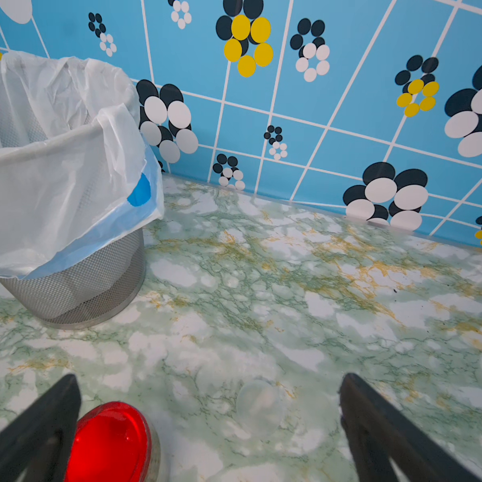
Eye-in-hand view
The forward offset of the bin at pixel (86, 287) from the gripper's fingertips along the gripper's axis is 212 mm.
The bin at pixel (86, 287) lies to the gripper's left.
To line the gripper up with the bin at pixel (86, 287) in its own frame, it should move 150 mm to the left and 118 mm down.
